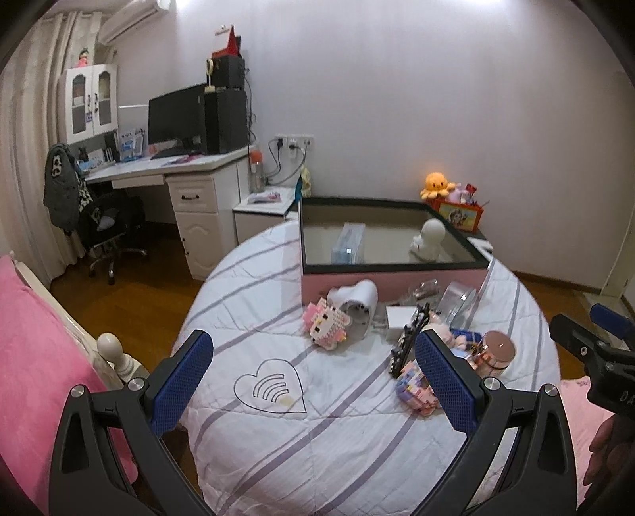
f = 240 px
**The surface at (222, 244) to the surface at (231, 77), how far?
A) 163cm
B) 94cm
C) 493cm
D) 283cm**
B

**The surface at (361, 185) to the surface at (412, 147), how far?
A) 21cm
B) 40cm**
B

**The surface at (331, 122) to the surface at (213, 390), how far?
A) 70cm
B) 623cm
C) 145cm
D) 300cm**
C

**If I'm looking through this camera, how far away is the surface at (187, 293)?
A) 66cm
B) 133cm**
B

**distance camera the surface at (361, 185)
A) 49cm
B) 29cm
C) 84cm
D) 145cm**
D

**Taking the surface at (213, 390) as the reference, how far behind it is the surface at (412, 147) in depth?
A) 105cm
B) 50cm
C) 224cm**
A

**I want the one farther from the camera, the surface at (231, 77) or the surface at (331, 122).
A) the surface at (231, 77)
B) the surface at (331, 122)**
B

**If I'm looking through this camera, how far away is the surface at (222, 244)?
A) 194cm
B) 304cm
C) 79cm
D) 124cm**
D

